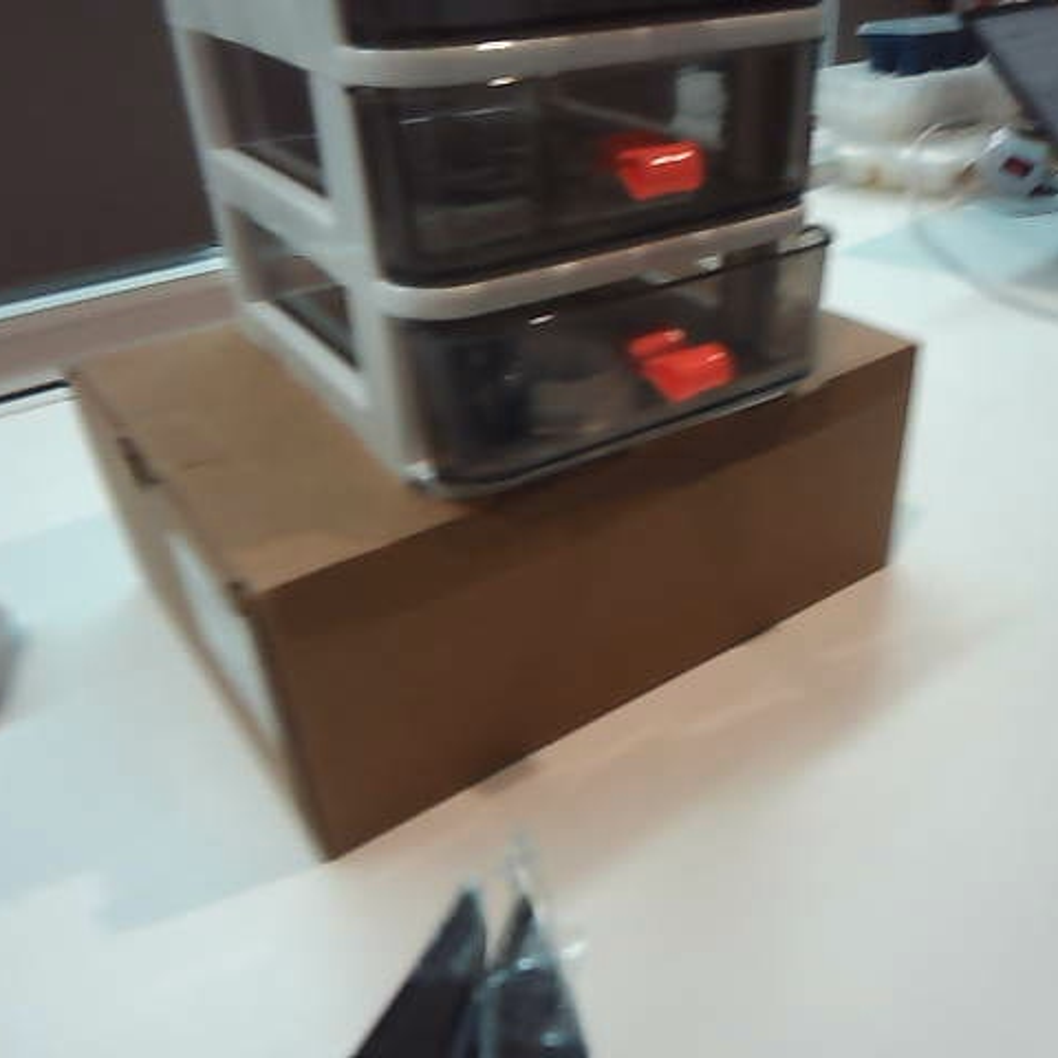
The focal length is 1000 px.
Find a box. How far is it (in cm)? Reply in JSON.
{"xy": [406, 640], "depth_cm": 26.1}
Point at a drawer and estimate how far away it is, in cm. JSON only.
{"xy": [527, 391], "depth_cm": 25.3}
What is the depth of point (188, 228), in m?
0.672
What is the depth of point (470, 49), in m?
0.203
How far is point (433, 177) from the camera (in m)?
0.221
